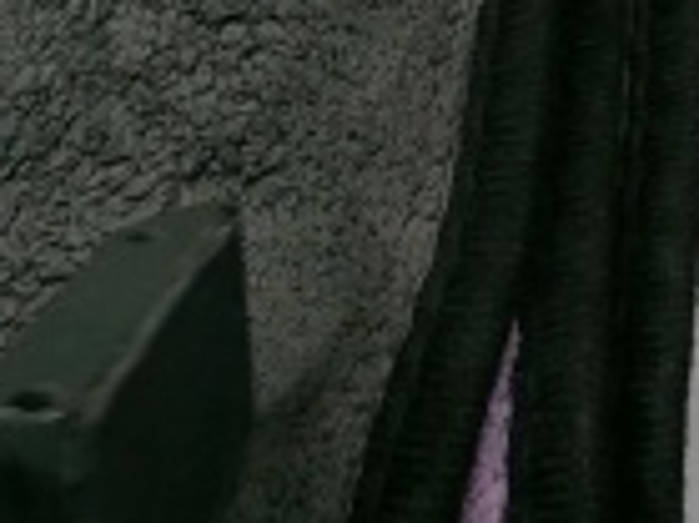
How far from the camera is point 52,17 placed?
15.5 cm

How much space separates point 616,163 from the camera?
119mm

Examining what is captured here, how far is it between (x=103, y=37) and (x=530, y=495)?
0.284 ft

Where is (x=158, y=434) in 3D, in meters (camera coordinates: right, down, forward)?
(-0.012, 0.011, 0.077)

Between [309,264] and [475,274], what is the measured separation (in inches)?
0.78

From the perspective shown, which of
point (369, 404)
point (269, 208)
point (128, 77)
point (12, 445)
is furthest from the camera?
point (128, 77)

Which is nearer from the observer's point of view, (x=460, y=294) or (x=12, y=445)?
(x=12, y=445)

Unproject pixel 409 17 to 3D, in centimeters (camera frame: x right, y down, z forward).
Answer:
(0.8, -3.0, 13.3)

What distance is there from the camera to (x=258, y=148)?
0.13 metres

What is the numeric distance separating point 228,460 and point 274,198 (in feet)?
0.13

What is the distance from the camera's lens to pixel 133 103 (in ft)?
0.47

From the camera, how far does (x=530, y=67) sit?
12.0cm

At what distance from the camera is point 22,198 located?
0.14 metres

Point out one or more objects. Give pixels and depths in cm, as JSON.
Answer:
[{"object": "black hem", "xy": [585, 98], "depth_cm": 12.2}]

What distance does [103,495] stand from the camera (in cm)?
6.8

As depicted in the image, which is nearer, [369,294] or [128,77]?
[369,294]

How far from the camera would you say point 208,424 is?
0.09 metres
